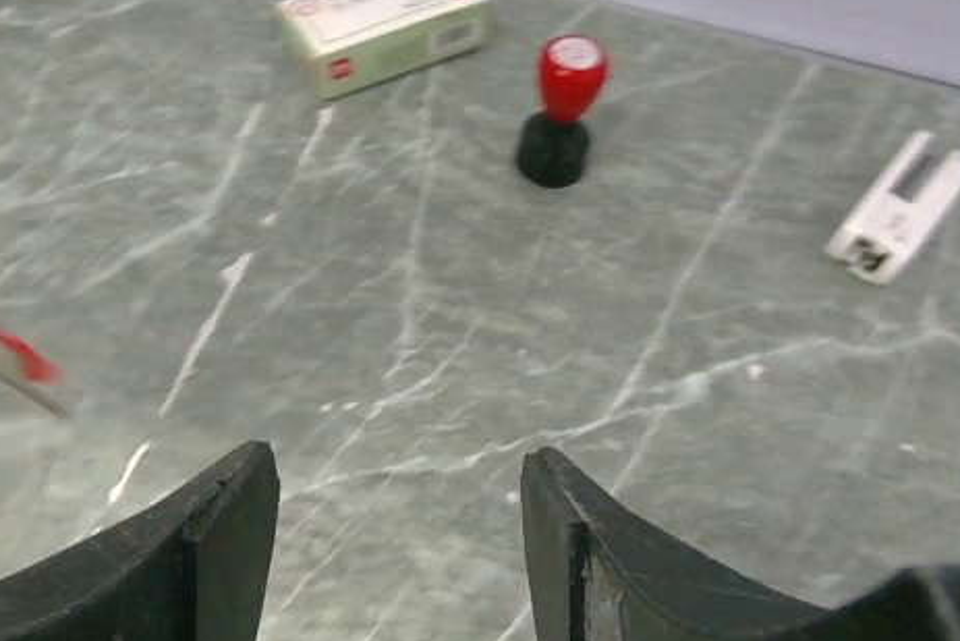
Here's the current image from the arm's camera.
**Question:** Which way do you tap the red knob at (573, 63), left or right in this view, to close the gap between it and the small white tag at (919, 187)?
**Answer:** right

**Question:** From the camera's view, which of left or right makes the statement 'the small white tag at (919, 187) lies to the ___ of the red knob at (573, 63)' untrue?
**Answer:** left

